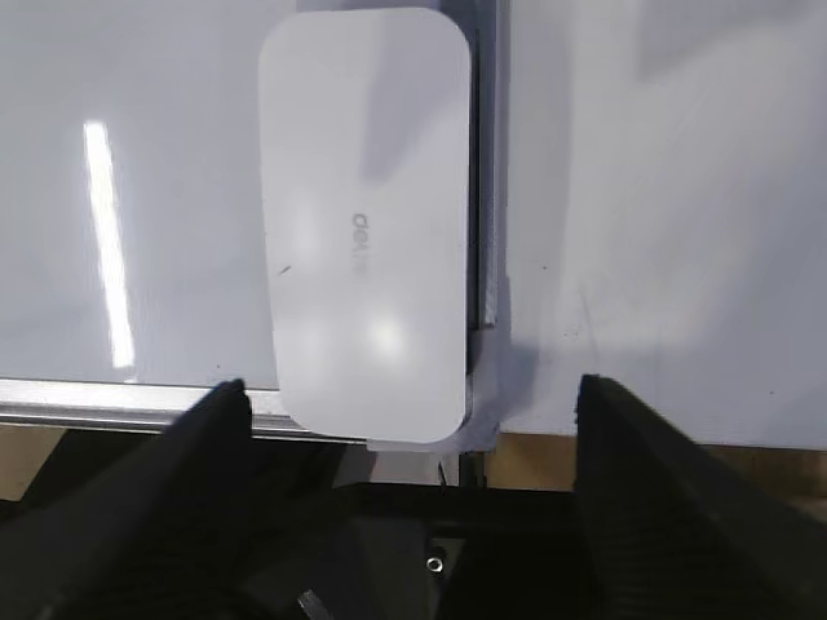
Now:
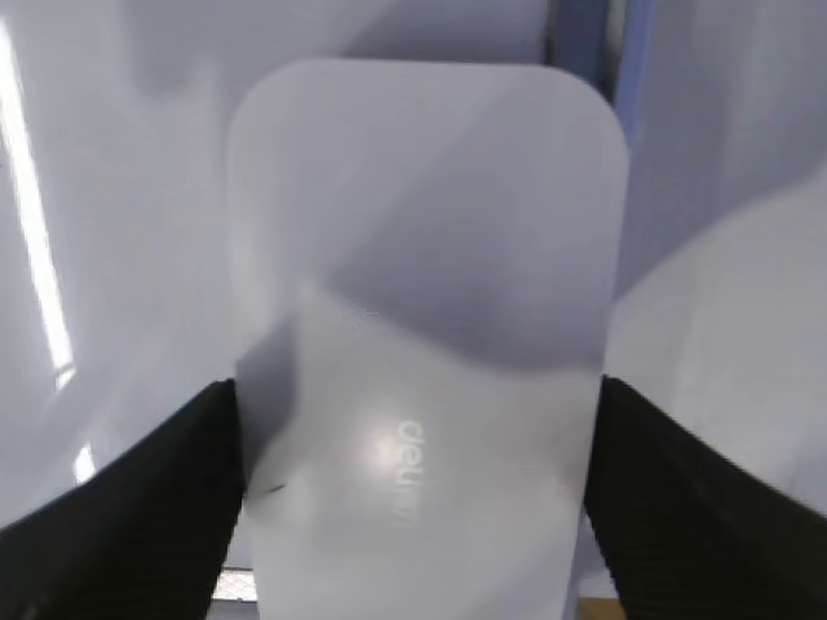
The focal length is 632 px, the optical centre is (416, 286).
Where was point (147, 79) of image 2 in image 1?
[211, 52]
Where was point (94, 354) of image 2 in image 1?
[168, 239]
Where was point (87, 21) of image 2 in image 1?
[178, 18]
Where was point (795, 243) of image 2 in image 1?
[627, 148]
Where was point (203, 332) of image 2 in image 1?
[238, 222]
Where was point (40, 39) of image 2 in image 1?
[150, 30]
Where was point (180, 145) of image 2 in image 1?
[228, 92]
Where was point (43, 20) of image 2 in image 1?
[152, 18]
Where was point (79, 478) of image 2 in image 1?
[151, 335]
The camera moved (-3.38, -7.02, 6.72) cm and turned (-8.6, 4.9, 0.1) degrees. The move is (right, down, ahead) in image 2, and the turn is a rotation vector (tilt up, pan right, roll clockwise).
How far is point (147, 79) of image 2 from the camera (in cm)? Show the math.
Match in image 1: (211, 52)
Lens distortion: small
Without the rotation = (211, 52) rotated by (8.6, -4.9, -0.1) degrees = (131, -73)
Parallax in y = -73 - 79 = -152 px
Pixels from centre = -73 - 286 = -359 px
Depth = (focal length · move down - pixels from centre · move ahead) / parallax = (632 · (-7.02) - (-359) · 6.72) / (-152) = (-4436.64 - (-2412.48)) / (-152) = -2024.16 / (-152) = 13.3 cm
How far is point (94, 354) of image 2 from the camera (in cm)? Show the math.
Match in image 1: (168, 239)
Lens distortion: small
Without the rotation = (168, 239) rotated by (8.6, -4.9, -0.1) degrees = (96, 138)
Parallax in y = 138 - 354 = -216 px
Pixels from centre = 138 - 286 = -148 px
Depth = (focal length · move down - pixels from centre · move ahead) / parallax = (632 · (-7.02) - (-148) · 6.72) / (-216) = (-4436.64 - (-994.56)) / (-216) = -3442.08 / (-216) = 15.9 cm
